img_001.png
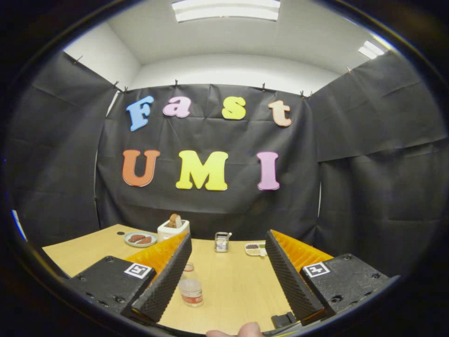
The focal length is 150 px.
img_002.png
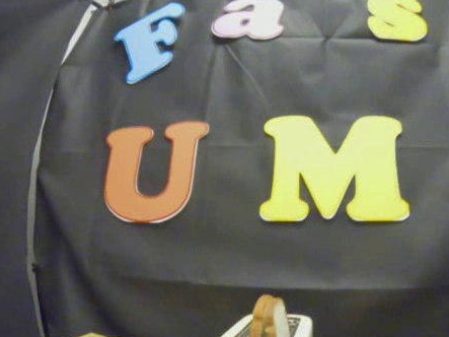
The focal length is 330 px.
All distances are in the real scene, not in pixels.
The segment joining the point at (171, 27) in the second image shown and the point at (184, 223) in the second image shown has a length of 81.9 centimeters.
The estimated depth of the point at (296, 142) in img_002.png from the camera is 78.6 centimeters.
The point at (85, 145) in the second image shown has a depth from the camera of 104.8 centimeters.
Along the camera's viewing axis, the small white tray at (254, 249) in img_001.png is 67.0 centimeters out.
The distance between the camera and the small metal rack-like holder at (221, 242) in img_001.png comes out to 69.4 centimeters.
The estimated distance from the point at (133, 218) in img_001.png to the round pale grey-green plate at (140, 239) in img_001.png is 31.8 centimeters.
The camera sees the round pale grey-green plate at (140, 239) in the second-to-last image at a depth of 69.0 centimeters.
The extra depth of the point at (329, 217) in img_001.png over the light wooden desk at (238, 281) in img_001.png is 41.1 centimeters.
